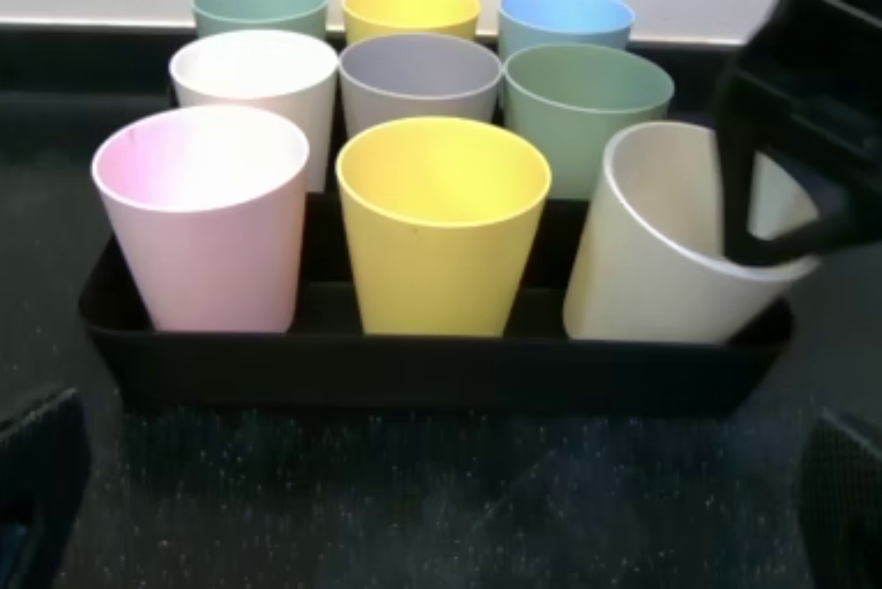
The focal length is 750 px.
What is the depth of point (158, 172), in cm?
27.8
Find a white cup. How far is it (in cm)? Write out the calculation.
Location: (264, 70)
Edges: (201, 39), (332, 127)
Size in pixels = √((332 − 201)² + (127 − 39)²) = 158 px
True size ≈ 7.7 cm
Distance from the camera = focal length × true size / size in pixels = 750 × 7.7 / 158 = 36.6 cm
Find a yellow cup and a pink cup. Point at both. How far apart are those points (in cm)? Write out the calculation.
Yellow cup: at (444, 176), depth ≈ 30.3 cm
Pink cup: at (202, 167), depth ≈ 28.9 cm
Offset in the image plane ≈ 9.4 cm
Depth offset = 30.3 − 28.9 = 1.4 cm
Distance = √(offset in the image plane² + depth offset²) = √(9.4² + 1.4²) = 9.5 cm
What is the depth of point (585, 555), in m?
0.234
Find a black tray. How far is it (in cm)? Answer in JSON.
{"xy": [536, 370], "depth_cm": 26.5}
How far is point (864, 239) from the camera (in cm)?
20.5
